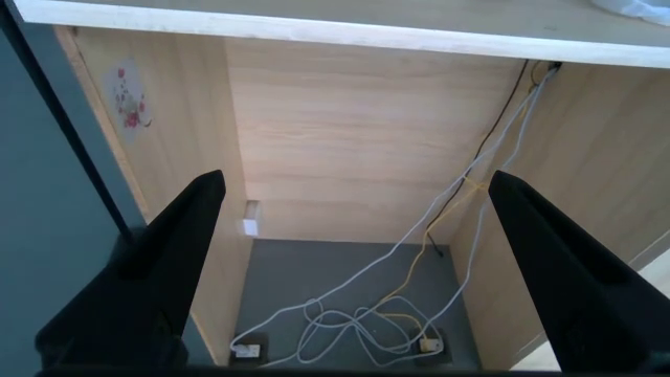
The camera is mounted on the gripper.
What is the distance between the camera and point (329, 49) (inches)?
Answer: 33.0 inches
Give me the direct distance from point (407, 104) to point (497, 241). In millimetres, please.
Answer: 496 millimetres
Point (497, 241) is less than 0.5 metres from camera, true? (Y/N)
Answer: N
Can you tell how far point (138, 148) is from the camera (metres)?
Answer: 0.428 metres
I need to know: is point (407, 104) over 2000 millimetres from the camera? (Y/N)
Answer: N
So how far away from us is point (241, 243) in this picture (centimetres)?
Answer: 113.4 centimetres
